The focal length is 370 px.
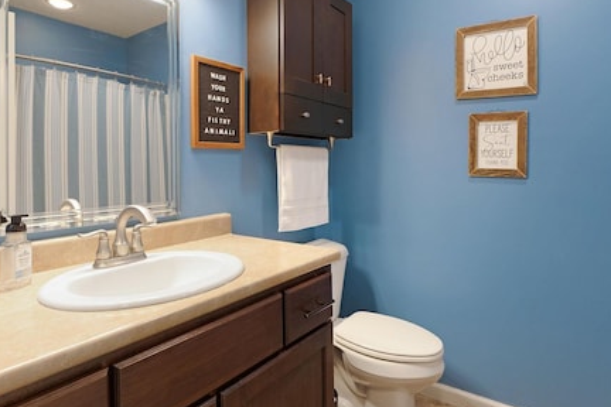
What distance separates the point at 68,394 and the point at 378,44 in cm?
203

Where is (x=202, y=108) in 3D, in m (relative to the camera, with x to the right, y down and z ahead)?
(-0.41, -0.39, 1.46)

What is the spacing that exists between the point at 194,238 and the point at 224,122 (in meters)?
0.50

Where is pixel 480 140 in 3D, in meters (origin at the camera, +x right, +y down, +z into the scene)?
(0.84, -0.31, 1.79)

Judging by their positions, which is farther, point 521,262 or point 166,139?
point 521,262

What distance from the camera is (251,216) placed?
1760 millimetres

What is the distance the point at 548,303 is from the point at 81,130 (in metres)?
1.99

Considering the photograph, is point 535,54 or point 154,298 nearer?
point 154,298

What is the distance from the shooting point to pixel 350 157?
7.24ft

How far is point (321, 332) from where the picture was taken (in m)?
1.23

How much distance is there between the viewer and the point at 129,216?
1.10 m

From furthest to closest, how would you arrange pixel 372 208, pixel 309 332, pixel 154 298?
pixel 372 208 > pixel 309 332 > pixel 154 298

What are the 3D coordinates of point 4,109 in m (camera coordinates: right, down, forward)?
(-0.79, -0.25, 0.95)

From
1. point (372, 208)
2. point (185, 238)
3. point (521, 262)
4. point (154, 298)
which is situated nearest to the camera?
point (154, 298)

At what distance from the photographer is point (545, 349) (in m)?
1.77

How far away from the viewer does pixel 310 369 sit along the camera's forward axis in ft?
3.90

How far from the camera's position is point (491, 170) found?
5.84 ft

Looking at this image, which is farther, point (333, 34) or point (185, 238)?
point (333, 34)

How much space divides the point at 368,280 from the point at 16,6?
1.96 m

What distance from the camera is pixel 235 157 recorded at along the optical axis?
5.44ft

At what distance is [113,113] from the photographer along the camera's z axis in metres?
1.19

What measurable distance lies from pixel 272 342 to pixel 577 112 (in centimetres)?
158

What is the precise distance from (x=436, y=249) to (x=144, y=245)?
141 centimetres
